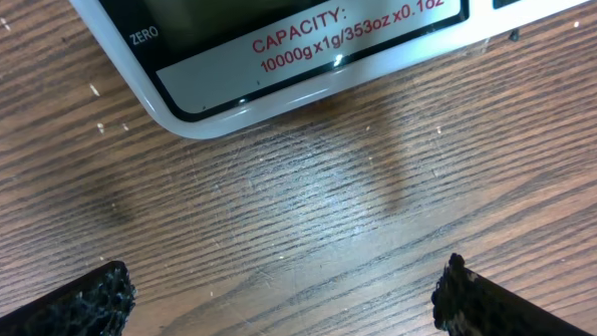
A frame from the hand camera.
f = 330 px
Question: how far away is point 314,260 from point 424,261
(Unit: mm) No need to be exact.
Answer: 43

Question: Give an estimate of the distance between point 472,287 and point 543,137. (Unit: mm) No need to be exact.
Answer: 55

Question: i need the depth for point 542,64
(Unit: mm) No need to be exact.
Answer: 92

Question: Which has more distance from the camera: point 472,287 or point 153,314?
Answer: point 153,314

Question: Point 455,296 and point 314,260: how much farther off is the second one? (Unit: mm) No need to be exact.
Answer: 29

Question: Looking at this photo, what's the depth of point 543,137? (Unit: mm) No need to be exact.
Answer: 104

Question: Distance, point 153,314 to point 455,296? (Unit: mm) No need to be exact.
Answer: 112

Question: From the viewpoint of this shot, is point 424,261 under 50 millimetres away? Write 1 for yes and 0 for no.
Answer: 0

